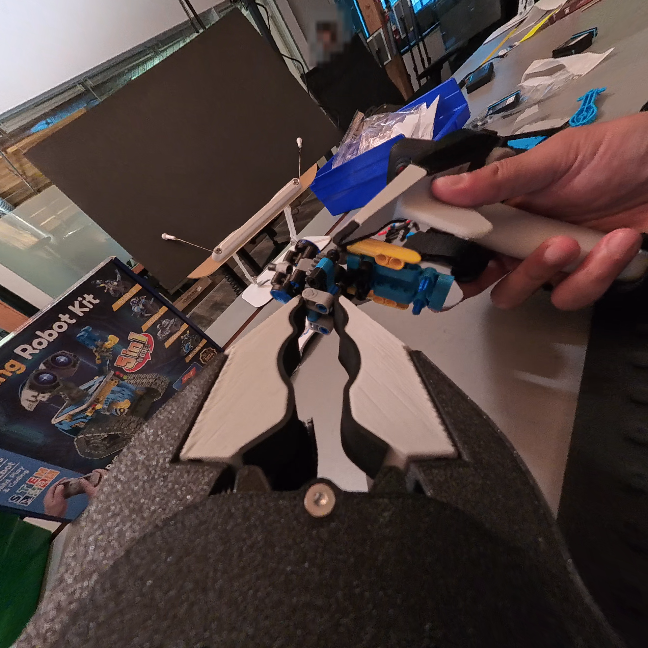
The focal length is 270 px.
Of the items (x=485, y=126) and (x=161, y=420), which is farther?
(x=485, y=126)

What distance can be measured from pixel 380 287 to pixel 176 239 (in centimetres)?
42.4

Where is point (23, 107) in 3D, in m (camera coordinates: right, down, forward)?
(-2.806, -2.027, 2.542)

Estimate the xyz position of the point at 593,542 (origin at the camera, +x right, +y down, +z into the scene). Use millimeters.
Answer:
(112, 91, 113)

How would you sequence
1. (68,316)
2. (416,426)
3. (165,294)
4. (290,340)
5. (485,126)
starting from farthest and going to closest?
1. (165,294)
2. (485,126)
3. (68,316)
4. (290,340)
5. (416,426)

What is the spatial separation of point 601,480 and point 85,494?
581 mm

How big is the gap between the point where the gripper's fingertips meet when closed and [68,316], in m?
0.390

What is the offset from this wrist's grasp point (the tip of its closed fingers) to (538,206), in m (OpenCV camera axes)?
(0.126, -0.054, 0.007)

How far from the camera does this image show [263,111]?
496 millimetres

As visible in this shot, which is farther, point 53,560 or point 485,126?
point 485,126

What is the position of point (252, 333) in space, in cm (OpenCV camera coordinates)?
(-2.7, 0.4, 10.3)

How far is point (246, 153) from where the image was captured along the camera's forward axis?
48.7 cm

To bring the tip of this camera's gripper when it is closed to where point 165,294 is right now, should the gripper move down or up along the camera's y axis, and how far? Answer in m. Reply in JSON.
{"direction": "up", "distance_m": 0.405}

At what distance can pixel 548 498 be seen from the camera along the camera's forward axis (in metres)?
0.143

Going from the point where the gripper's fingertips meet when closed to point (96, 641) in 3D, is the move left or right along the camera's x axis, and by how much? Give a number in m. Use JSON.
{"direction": "left", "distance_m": 0.031}

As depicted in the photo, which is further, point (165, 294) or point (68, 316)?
point (165, 294)

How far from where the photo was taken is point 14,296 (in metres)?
1.101

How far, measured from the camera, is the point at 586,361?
0.538 ft

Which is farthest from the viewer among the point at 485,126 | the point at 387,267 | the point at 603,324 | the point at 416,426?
the point at 485,126

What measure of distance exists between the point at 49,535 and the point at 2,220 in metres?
4.000

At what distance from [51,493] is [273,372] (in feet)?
1.673

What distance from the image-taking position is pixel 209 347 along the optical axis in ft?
1.599

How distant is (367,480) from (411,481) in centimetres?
16.2

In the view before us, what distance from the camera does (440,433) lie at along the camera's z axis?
0.068 metres

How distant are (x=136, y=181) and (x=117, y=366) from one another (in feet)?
0.983

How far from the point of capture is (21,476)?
351mm

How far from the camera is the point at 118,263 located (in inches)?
14.93
